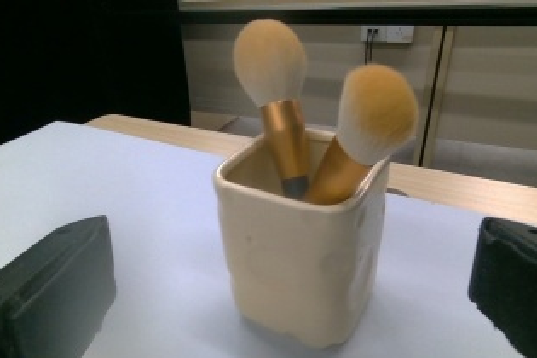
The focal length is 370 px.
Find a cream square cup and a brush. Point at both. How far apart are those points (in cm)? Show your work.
Cream square cup: pixel (300, 246), depth: about 18.0 cm
Brush: pixel (379, 106), depth: about 13.4 cm
Gap in the image plane: about 6.1 cm
Depth gap = 18.0 - 13.4 = 4.6 cm
Distance = sqrt(gap in the image plane^2 + depth gap^2) = sqrt(6.1^2 + 4.6^2) = 7.6 cm
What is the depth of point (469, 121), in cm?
129.1
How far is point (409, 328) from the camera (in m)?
0.236
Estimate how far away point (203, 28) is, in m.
1.569
